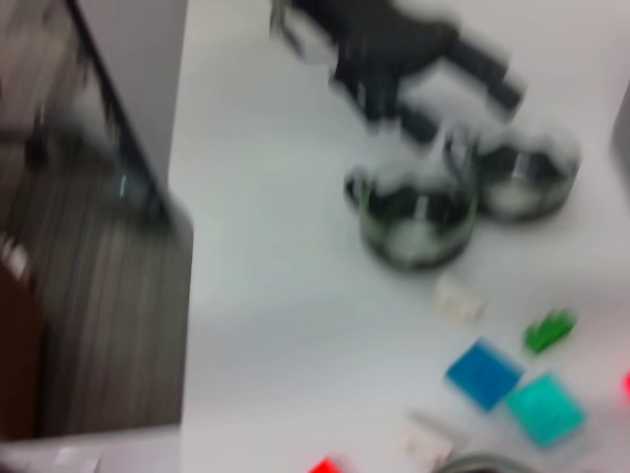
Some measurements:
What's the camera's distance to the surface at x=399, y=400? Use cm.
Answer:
Maybe 34.3 cm.
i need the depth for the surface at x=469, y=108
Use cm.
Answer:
48.8 cm from the camera.
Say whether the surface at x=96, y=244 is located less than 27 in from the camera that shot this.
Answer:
no
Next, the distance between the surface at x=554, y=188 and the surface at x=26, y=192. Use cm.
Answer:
Roughly 140.4 cm in a straight line.
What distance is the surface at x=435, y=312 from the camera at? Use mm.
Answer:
About 375 mm from the camera.
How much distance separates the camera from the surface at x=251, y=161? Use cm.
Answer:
47.0 cm, roughly.
